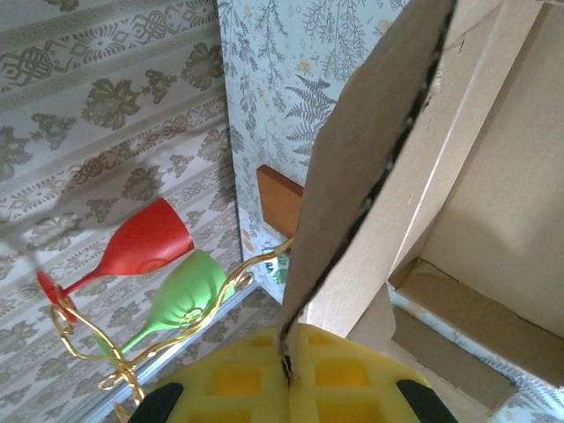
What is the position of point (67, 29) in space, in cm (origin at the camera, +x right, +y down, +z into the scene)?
(-21.6, -18.1, 33.8)

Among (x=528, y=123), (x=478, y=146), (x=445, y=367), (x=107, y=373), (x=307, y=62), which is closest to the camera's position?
(x=528, y=123)

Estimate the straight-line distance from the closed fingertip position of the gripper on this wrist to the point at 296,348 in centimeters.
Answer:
1.9

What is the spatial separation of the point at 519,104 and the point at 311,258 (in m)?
0.252

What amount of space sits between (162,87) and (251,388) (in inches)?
17.94

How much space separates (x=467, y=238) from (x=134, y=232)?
1.245ft

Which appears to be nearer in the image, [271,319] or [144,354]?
[144,354]

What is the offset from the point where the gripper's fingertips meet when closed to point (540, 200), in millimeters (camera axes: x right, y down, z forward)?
(200, -44, 174)

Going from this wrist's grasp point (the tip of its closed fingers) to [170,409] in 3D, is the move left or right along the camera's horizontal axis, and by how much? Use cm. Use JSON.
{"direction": "left", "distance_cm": 2.0}

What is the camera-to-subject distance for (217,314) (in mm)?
919

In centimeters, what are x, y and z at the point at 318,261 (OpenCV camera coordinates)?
(0.6, 1.0, 6.6)

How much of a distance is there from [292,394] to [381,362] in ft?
0.067

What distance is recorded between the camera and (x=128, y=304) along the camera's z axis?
2.201 feet

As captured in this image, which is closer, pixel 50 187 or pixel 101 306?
pixel 50 187

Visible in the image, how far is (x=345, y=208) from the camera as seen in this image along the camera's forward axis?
64mm

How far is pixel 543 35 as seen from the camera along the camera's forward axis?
0.701 feet

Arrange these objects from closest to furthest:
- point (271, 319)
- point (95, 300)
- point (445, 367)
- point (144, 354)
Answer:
point (144, 354) → point (445, 367) → point (95, 300) → point (271, 319)

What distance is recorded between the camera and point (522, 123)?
0.247 m

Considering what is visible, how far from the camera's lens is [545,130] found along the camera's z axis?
0.240 m

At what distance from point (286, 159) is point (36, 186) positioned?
31.5 cm

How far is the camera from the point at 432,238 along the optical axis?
13.93 inches

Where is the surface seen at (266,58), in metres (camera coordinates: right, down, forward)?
(-0.021, -0.182, 0.408)

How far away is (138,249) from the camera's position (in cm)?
42.8

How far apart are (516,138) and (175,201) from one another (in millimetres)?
503

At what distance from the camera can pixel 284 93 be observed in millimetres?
421

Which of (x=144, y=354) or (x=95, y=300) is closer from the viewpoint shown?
(x=144, y=354)

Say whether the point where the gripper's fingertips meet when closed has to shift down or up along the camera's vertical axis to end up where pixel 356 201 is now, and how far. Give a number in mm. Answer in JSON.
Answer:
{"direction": "up", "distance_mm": 37}
